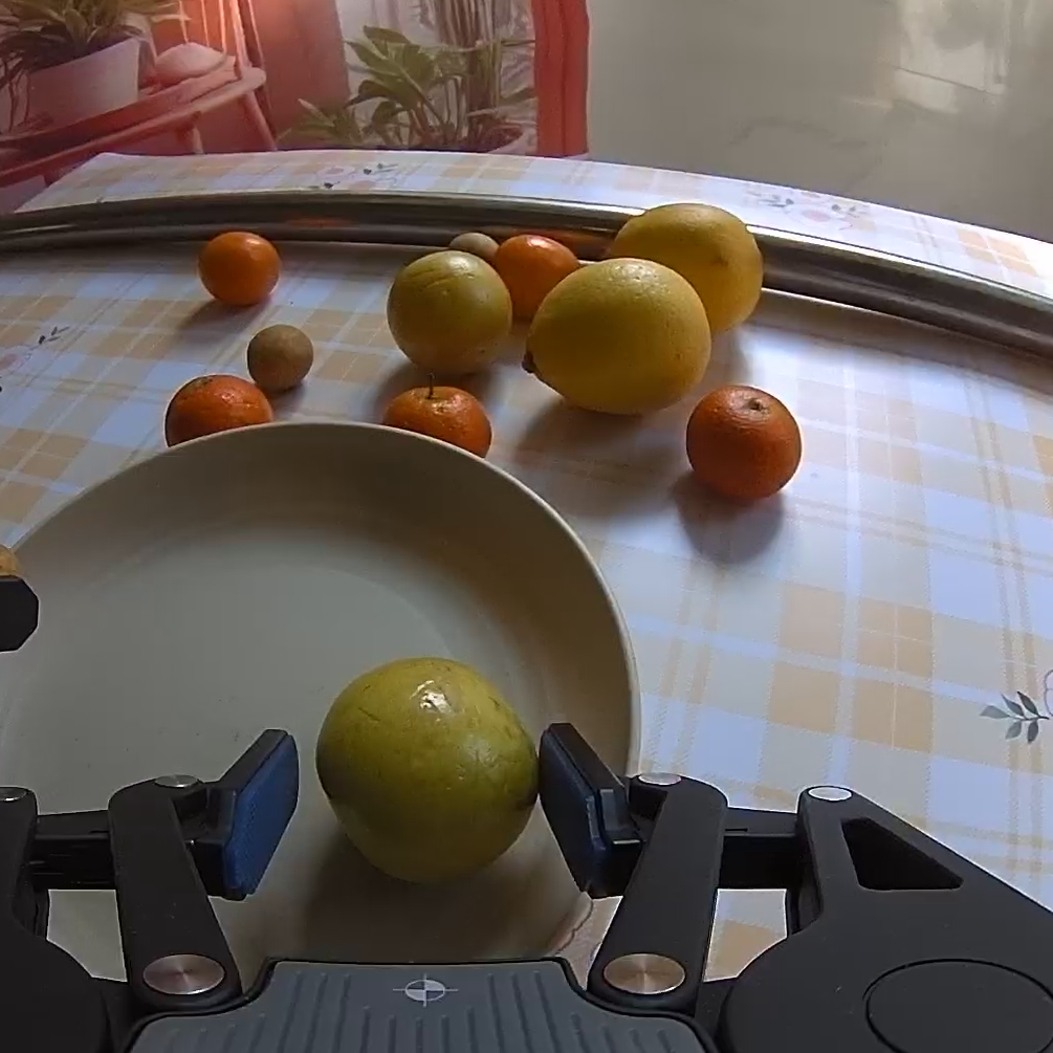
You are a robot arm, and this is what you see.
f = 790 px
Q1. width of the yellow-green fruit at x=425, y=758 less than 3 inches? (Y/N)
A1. Y

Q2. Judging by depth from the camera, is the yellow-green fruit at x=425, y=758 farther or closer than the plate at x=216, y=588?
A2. closer

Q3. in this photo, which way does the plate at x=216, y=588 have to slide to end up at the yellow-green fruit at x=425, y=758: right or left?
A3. right

